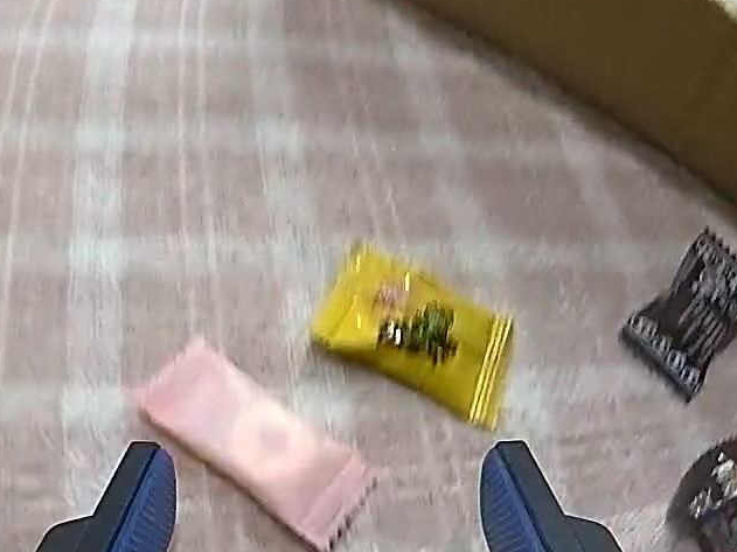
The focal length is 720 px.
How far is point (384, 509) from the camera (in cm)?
14.4
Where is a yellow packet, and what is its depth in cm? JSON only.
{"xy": [390, 315], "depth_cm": 16.1}
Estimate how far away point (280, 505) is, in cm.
13.7
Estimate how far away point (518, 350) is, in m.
0.174
